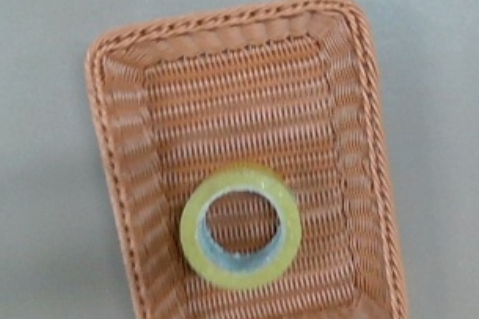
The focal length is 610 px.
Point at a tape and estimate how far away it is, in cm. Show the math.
Pixel: (233, 271)
Edges: (213, 175), (267, 283)
Size in pixels = √((267 − 213)² + (283 − 175)²) = 121 px
True size ≈ 11.4 cm
Distance = focal length × true size ÷ size in pixels = 610 × 11.4 ÷ 121 = 57.5 cm
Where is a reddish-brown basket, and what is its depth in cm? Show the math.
Pixel: (267, 85)
Edges: (116, 218), (387, 172)
Size in pixels = √((387 − 116)² + (218 − 172)²) = 275 px
True size ≈ 24.3 cm
Distance = focal length × true size ÷ size in pixels = 610 × 24.3 ÷ 275 = 53.9 cm
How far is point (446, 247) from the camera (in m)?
0.60
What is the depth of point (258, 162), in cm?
58.3
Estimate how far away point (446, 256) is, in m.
0.61
